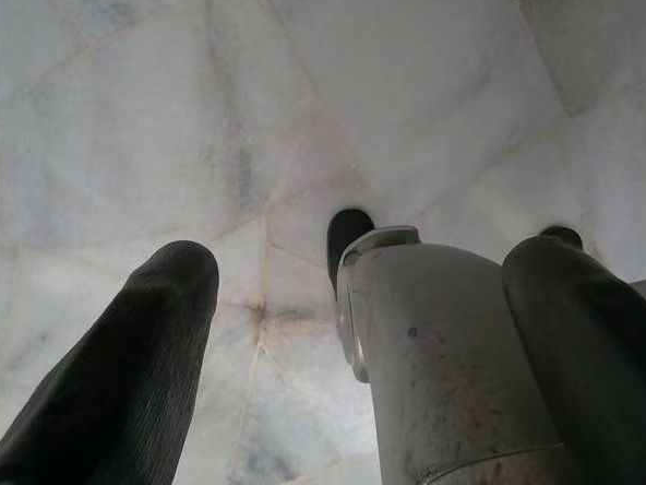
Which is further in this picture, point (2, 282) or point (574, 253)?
point (2, 282)

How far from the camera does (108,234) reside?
606 mm

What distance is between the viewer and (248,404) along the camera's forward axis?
622 mm

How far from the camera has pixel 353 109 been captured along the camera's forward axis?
0.574m

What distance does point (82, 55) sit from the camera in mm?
583

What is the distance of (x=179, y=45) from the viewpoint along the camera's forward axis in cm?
57.6

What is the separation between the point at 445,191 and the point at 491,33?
21.6cm

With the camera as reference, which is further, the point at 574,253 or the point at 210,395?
the point at 210,395

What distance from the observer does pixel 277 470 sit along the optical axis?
631mm

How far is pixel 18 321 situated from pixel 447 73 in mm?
693

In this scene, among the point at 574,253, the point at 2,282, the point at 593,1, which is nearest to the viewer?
the point at 574,253

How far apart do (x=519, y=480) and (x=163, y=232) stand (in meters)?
0.584

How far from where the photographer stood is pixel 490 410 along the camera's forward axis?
3.76 inches

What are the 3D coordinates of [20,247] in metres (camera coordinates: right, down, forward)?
(-0.427, 0.007, 0.614)

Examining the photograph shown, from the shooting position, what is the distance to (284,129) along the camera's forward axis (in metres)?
0.580

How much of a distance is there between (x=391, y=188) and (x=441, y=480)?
0.511m

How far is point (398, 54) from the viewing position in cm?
56.7

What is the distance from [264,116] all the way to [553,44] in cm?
39.6

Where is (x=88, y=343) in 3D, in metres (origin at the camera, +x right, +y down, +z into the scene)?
(-0.034, 0.015, 0.064)

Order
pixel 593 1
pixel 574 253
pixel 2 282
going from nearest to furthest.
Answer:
pixel 574 253 < pixel 593 1 < pixel 2 282

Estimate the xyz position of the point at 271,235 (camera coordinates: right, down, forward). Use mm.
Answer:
(-71, -10, 596)

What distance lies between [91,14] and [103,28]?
0.96 inches
